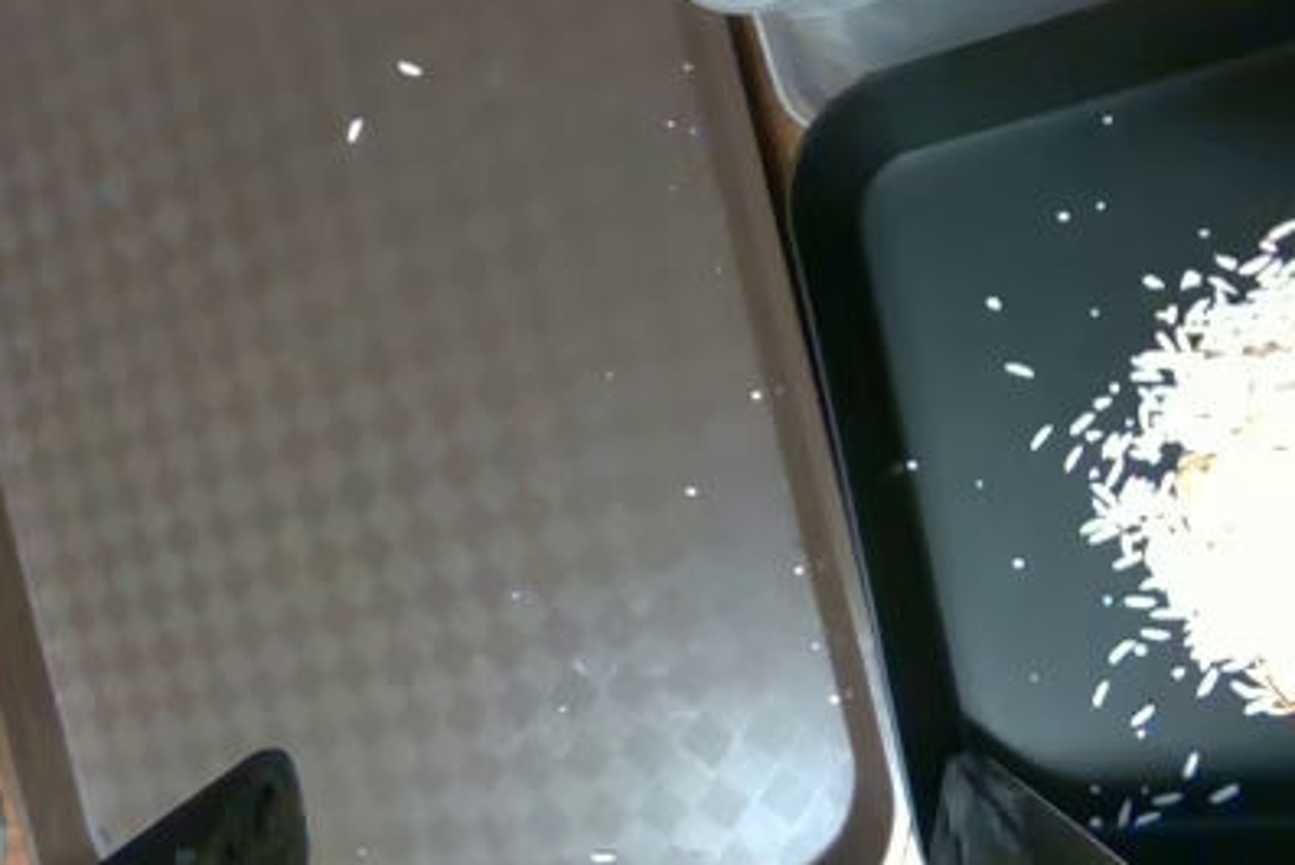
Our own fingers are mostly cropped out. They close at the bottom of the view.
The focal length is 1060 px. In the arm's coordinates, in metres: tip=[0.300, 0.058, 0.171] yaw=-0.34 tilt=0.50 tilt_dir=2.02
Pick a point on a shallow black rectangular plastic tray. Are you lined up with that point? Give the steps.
Shallow black rectangular plastic tray: pixel (1084, 151)
Spot straight below the gripper: (860, 555)
Error right in the picture ≈ 0.046 m
Error up in the picture ≈ 0.092 m
Picture right, in the arm's axes = (cos(yaw), sin(yaw)) = (cos(-0.34), sin(-0.34)) = (0.943, -0.333)
Picture up, in the arm's axes = (-sin(yaw), cos(yaw)) = (0.333, 0.943)
Move = error right × picture right + error up × picture up = 0.046 × (0.943, -0.333) + 0.092 × (0.333, 0.943) = (0.074, 0.071) m
Target = tip + move = (0.300, 0.058) + (0.074, 0.071) = (0.374, 0.129) m
Distance to move = √(0.074² + 0.071²) = 0.103 m
Lined up (within 0.02 m)? 0.103 ≥ 0.02, so no
